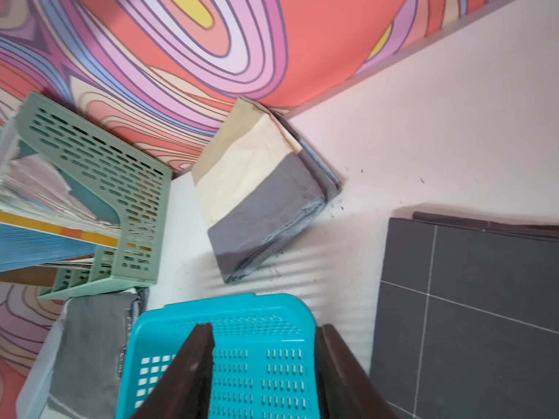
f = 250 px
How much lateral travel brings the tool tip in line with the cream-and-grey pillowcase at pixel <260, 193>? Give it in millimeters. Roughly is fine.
Left by 17 millimeters.
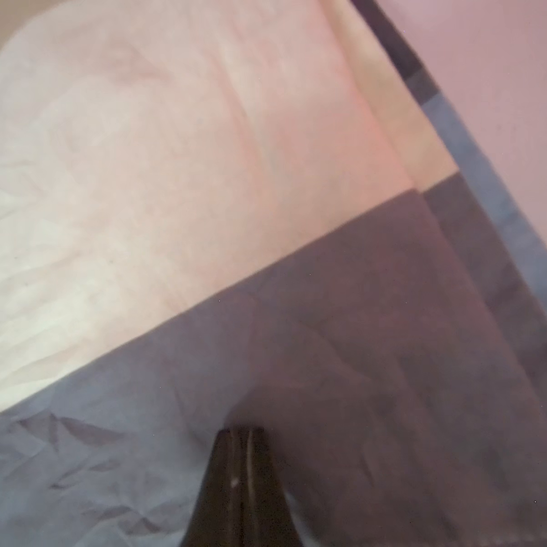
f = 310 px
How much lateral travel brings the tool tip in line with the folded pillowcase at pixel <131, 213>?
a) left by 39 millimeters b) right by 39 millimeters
a) left by 39 millimeters
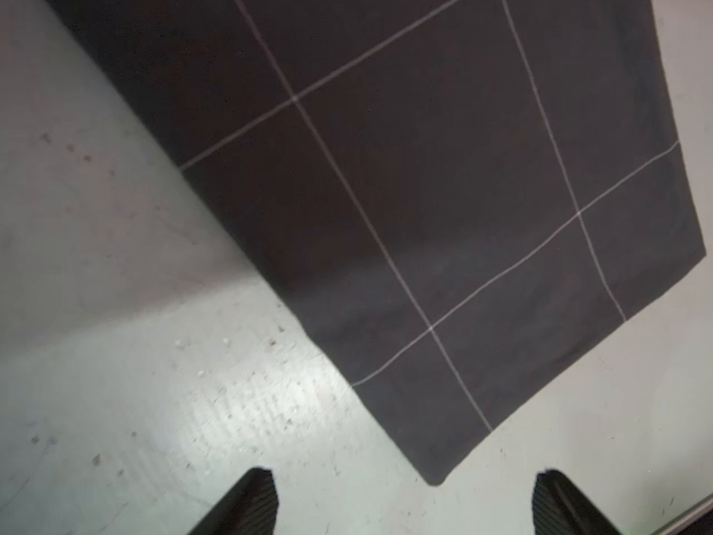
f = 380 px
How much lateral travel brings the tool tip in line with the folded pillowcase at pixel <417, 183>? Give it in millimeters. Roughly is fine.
Right by 6 millimeters.
